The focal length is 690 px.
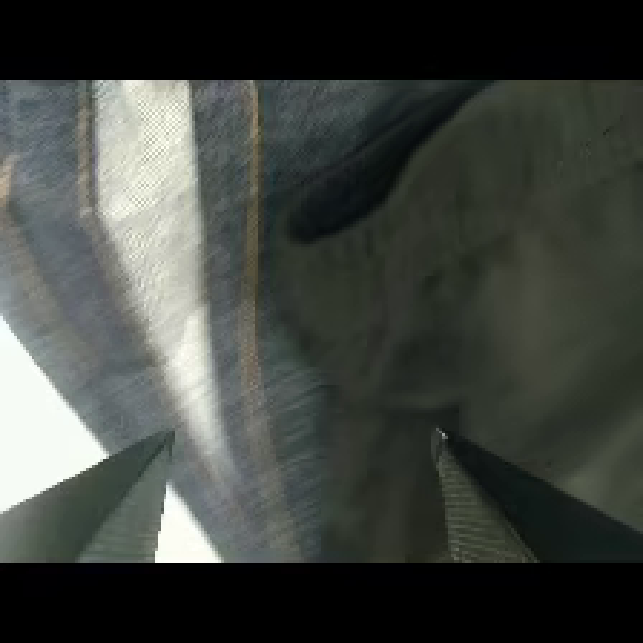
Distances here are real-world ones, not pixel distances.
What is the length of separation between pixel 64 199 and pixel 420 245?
0.119m

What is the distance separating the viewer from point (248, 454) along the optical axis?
245 mm

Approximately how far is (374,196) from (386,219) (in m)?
0.011

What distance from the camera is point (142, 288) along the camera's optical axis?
187 millimetres

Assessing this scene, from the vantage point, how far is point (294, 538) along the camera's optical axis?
272 millimetres

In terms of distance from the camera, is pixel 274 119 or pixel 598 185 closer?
pixel 274 119

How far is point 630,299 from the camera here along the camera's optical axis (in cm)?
28.5

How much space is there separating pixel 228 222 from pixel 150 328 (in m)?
0.037

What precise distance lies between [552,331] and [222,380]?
0.461ft

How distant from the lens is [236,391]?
0.229m

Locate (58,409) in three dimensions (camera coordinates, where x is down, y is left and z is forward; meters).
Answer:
(0.021, 0.067, 0.192)

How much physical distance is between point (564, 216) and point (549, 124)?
3.9 cm

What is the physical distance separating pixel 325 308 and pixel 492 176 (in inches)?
2.83

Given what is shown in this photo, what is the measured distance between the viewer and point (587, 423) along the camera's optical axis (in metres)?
0.303

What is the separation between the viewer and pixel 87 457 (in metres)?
0.202

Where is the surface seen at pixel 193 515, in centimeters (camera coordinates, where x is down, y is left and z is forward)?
(6.5, 3.8, 24.5)

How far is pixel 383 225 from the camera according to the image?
221mm

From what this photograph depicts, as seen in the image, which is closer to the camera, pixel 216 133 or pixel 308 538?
pixel 216 133

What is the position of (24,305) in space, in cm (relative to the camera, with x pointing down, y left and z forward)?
(-0.7, 7.0, 17.6)

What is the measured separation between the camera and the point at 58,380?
188mm
